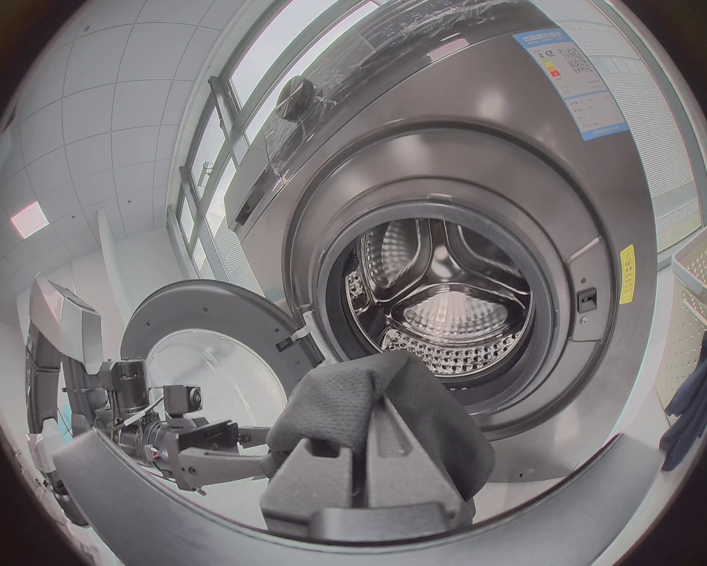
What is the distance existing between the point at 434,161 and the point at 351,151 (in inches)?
3.45

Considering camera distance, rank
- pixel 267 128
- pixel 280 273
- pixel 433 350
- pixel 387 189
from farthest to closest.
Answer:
pixel 433 350 → pixel 280 273 → pixel 267 128 → pixel 387 189

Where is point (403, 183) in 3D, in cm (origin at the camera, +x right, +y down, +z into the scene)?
(5.0, -10.0, 17.5)

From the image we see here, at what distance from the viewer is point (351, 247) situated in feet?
0.854

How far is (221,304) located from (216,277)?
283.2 cm

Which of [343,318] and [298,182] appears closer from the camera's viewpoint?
[298,182]

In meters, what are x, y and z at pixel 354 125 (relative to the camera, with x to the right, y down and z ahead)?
(0.001, -0.164, 0.163)

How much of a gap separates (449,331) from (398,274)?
8.56 inches

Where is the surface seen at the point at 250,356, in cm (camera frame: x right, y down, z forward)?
(-17.7, 12.5, 29.0)

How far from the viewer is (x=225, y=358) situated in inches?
10.12

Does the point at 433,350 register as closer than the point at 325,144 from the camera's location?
No

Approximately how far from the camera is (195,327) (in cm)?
26.7

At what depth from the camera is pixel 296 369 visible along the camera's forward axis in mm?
314

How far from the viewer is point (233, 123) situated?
1.209m

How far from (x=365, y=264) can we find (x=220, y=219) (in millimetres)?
2251

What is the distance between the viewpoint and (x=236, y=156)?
1262 millimetres

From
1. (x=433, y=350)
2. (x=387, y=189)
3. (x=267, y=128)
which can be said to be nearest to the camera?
(x=387, y=189)

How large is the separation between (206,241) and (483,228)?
10.270ft

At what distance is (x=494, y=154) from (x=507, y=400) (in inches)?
11.13

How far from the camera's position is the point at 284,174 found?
0.234 metres

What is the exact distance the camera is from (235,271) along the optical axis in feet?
7.151

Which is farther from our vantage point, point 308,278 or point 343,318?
point 343,318

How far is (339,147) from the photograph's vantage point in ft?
0.602
